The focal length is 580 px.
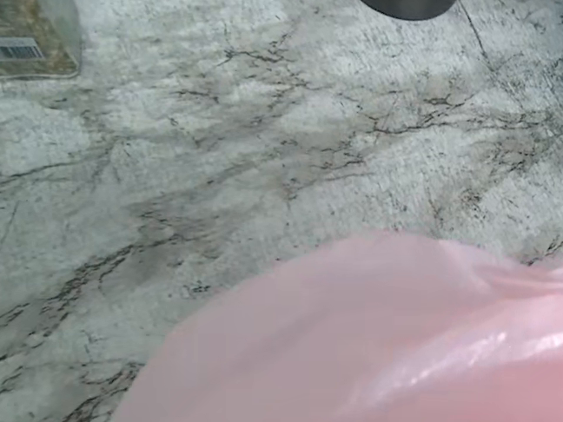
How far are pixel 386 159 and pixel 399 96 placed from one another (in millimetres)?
40

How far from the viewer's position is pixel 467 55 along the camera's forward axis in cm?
34.5

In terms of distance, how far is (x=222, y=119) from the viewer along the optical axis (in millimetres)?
328

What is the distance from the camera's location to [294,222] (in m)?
0.303

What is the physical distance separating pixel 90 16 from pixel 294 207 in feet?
0.462

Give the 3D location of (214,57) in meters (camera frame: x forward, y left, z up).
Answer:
(0.345, 0.029, 0.075)

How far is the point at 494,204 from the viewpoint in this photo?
0.303 m

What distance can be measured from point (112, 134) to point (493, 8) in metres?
0.227

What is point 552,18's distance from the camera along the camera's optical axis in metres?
0.358

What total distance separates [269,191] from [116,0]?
129 millimetres

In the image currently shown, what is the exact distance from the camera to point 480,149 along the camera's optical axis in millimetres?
318

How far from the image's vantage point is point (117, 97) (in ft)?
1.099

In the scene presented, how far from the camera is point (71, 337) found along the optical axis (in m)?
0.286

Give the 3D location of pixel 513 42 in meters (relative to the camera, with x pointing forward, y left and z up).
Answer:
(0.349, -0.143, 0.100)

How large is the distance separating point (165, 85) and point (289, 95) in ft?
0.195

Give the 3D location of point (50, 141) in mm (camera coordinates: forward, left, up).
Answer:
(326, 97, 28)

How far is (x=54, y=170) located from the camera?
1.048ft

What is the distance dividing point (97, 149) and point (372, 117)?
0.429ft
